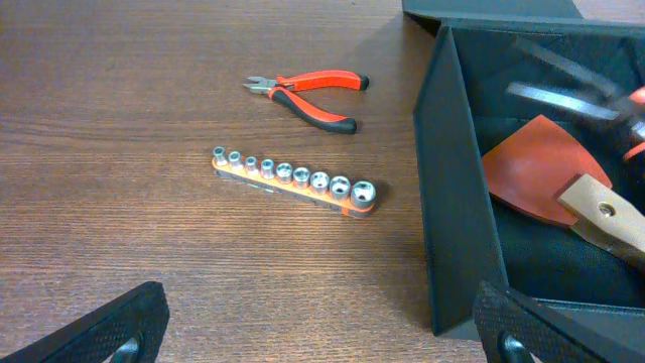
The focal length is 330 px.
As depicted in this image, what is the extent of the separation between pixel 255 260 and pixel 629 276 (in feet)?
0.784

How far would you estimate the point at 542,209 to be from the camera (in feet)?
0.727

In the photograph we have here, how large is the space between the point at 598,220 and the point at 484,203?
0.117 metres

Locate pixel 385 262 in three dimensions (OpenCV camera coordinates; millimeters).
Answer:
(40, 52, 212)

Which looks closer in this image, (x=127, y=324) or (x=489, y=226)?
(x=127, y=324)

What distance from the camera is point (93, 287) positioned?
0.659 ft

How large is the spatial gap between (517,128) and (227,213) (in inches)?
9.62

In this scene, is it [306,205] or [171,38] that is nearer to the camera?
[306,205]

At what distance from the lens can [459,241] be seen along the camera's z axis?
171 millimetres

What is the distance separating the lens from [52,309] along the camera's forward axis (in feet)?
0.636

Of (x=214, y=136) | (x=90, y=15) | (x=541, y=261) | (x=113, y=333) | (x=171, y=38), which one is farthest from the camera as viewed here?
(x=90, y=15)

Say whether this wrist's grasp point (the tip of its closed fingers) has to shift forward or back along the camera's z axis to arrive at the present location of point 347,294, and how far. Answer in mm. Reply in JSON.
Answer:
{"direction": "forward", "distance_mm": 105}

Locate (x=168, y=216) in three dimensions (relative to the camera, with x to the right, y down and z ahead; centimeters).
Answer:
(-10.8, 2.4, 22.9)

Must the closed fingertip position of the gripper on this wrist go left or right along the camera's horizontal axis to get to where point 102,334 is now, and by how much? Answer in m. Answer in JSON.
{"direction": "left", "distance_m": 0.045}

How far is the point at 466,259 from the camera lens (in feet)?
0.528

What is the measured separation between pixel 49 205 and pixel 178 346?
0.146m

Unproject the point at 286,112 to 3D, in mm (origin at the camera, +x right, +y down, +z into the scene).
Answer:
(-32, -61, 285)

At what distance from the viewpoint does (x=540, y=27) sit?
217 mm

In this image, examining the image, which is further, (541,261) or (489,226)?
(541,261)

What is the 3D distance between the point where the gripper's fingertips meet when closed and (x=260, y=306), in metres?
0.115

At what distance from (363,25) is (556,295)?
0.308m

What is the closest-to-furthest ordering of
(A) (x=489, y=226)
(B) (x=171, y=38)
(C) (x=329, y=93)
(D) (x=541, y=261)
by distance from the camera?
(A) (x=489, y=226) → (D) (x=541, y=261) → (C) (x=329, y=93) → (B) (x=171, y=38)

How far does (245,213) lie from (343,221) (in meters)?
0.069

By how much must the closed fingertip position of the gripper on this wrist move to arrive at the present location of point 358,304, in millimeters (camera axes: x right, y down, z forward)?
(22, 40, 102)

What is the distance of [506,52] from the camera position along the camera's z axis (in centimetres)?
23.0

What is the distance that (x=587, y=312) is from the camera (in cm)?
12.7

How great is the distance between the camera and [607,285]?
0.666 ft
